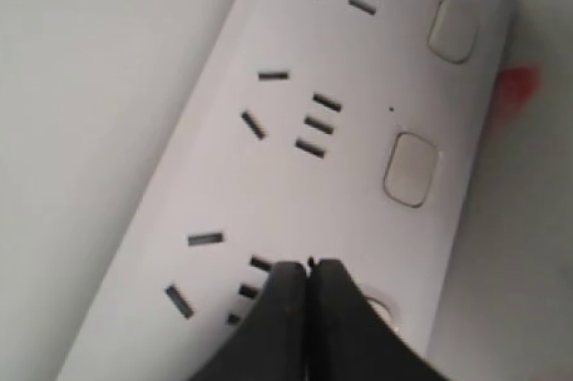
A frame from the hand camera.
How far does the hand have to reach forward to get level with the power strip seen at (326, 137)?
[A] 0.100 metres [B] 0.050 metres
B

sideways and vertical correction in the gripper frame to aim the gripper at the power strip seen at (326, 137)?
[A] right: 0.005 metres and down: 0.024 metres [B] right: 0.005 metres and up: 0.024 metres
B

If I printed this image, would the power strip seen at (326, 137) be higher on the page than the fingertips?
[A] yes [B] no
A

